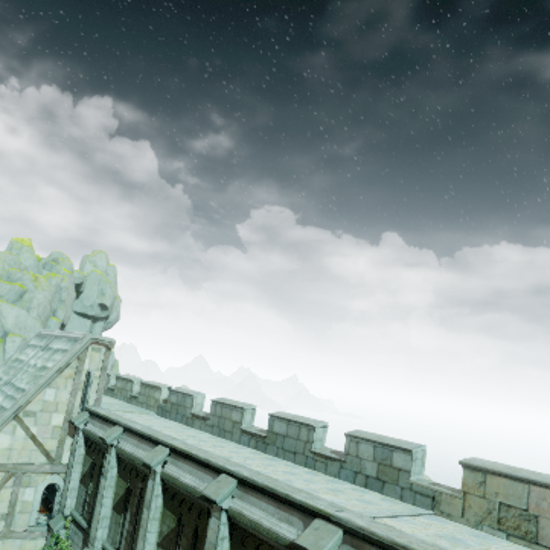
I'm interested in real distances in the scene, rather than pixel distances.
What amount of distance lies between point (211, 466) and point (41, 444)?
10.9m

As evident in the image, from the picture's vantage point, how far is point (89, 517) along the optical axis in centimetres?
1912

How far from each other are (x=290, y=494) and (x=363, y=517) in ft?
5.80

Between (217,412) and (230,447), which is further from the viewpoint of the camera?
(217,412)

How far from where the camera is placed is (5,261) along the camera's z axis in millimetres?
37109

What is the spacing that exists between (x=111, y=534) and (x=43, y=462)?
17.5 ft

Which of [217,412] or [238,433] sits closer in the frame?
[238,433]

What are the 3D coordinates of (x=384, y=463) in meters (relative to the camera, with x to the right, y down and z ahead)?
(2.99, 5.42, 14.07)

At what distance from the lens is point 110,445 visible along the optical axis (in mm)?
18150

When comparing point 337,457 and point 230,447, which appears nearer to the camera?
point 337,457

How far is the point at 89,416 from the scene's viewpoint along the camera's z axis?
2104cm

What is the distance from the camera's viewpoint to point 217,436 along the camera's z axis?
1983cm

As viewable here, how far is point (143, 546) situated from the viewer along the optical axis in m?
14.9

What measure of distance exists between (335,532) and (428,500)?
3.87 meters

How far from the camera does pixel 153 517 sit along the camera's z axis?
49.6 ft

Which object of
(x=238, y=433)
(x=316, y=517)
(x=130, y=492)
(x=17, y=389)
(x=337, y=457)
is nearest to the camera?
(x=316, y=517)

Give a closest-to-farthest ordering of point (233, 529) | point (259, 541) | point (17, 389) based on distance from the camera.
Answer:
point (259, 541) → point (233, 529) → point (17, 389)

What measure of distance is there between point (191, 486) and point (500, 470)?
26.7 ft

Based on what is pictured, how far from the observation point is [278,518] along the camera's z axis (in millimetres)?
11601

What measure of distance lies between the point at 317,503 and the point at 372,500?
105 inches

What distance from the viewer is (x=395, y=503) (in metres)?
13.0

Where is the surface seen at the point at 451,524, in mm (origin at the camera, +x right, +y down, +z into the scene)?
(4095, 6007, 11999)

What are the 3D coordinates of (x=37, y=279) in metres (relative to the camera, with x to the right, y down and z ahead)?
(-19.20, 0.58, 37.02)
